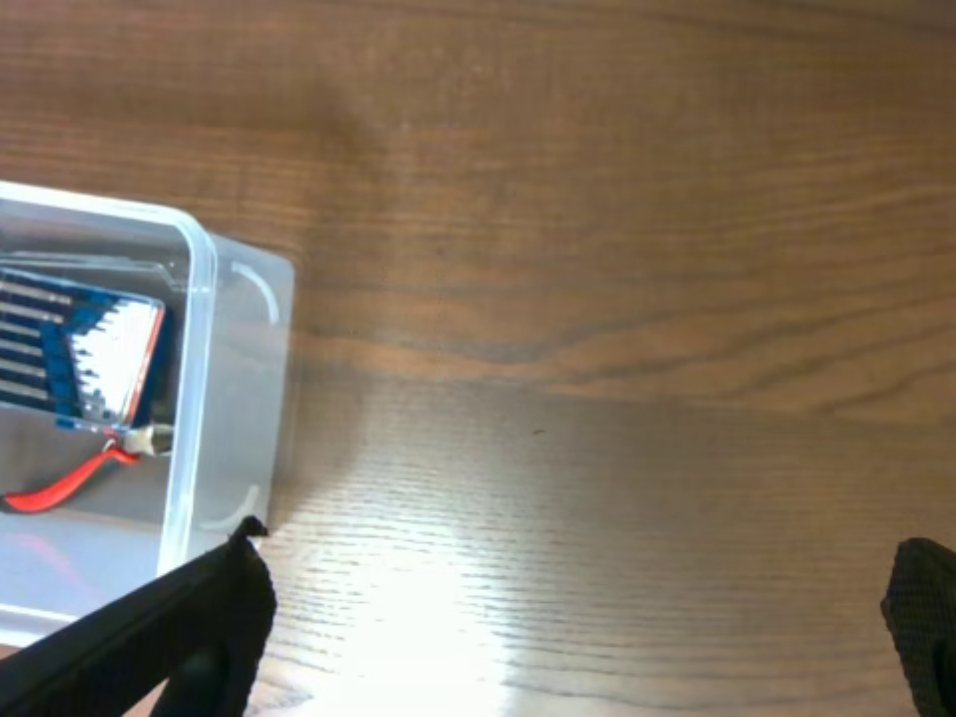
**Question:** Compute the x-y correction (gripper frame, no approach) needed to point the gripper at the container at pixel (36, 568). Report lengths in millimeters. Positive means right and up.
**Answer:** [-307, -191]

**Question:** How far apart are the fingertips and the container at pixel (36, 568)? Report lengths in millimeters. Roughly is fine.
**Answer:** 417

